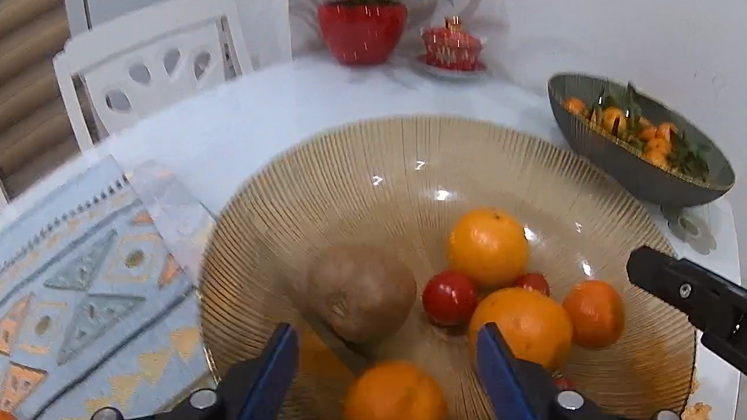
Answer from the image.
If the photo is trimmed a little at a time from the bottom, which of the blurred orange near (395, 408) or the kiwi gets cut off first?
the blurred orange
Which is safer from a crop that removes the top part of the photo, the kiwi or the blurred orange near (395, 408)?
the blurred orange
